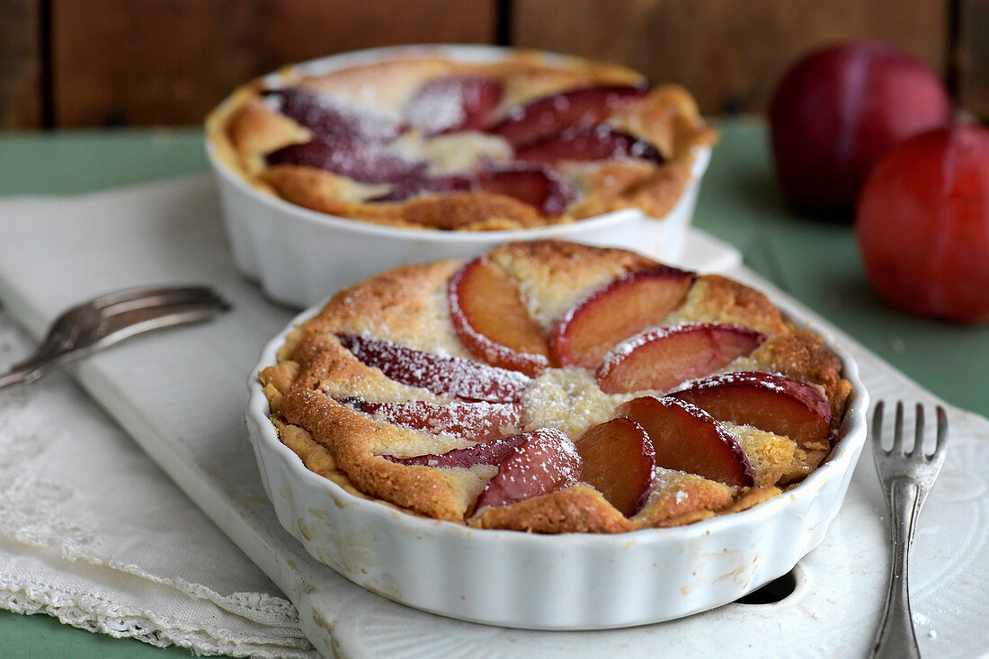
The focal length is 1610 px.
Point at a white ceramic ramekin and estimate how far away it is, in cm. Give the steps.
Pixel: (549, 561)
Endpoints: (282, 521), (816, 547)
Span in pixels = sqrt((816 - 282)^2 + (547 - 521)^2) = 535 px
Real span: about 11.0 cm
Depth = focal length * real span / span in pixels = 1610 * 11.0 / 535 = 33.1 cm
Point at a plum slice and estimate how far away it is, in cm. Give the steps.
Pixel: (493, 182)
Endpoints: (372, 200), (572, 188)
Span in pixels = sqrt((572 - 372)^2 + (200 - 188)^2) = 200 px
Real span: about 5.8 cm
Depth = focal length * real span / span in pixels = 1610 * 5.8 / 200 = 46.7 cm
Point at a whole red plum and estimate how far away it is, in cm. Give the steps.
Pixel: (847, 120)
Endpoints: (778, 177), (918, 60)
Span in pixels = sqrt((918 - 778)^2 + (177 - 60)^2) = 182 px
Real span: about 6.1 cm
Depth = focal length * real span / span in pixels = 1610 * 6.1 / 182 = 54.0 cm
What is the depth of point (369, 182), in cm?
47.5
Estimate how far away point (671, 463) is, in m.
0.350
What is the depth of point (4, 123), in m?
0.636
